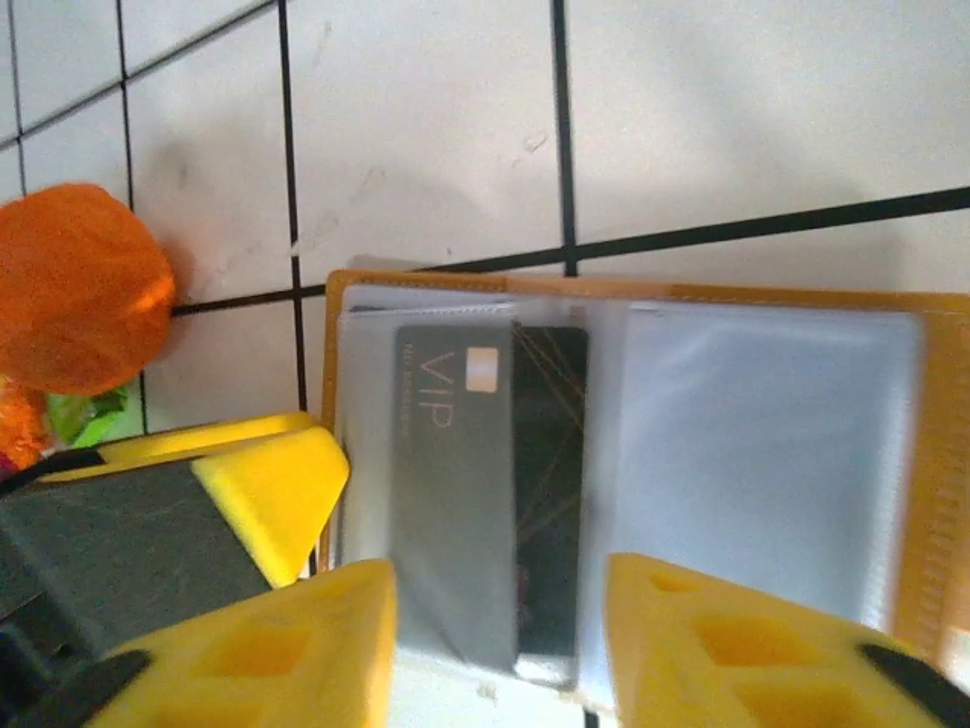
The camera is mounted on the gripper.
How far apart are the fingertips and the dark card near (x=485, y=486) (mm)? Answer: About 60 mm straight-line.
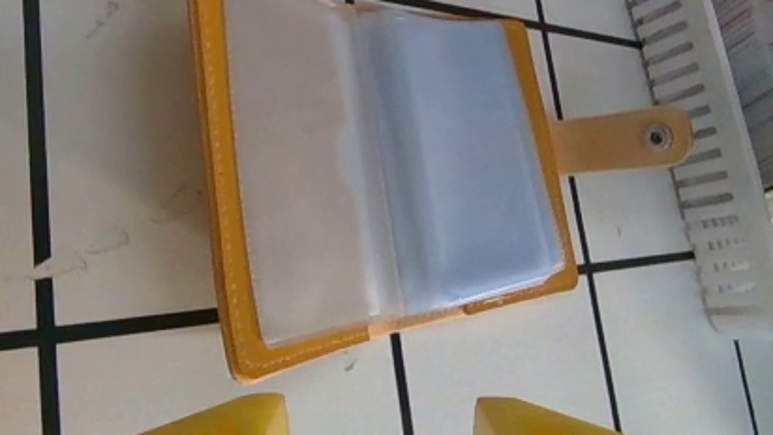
How far apart are the fingertips and the card holder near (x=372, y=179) (mm)? Answer: About 134 mm straight-line.
